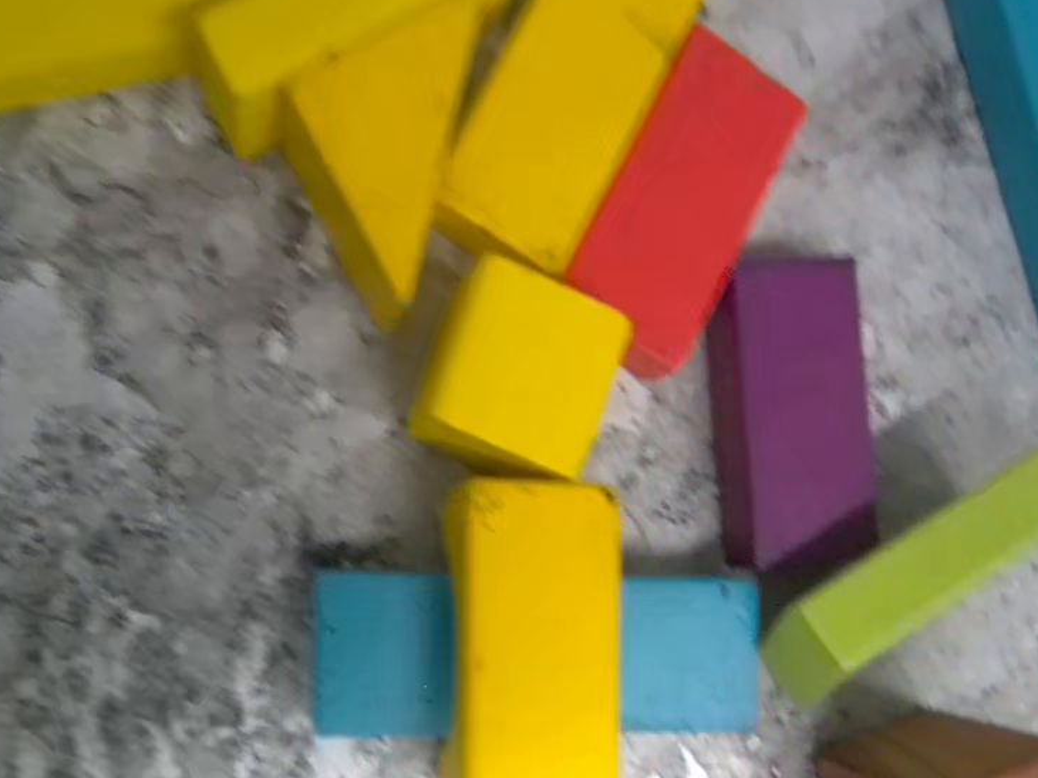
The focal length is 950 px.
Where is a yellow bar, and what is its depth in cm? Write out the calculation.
Location: (535, 561)
Endpoints: (457, 655), (619, 656)
Span in the image = √((619 − 457)² + (656 − 655)²) = 162 px
Physical span ≈ 2.9 cm
Distance = focal length × physical span ÷ span in the image = 950 × 2.9 ÷ 162 = 17.0 cm
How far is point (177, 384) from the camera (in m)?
0.185
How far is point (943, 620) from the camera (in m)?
0.209
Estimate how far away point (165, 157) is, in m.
0.185
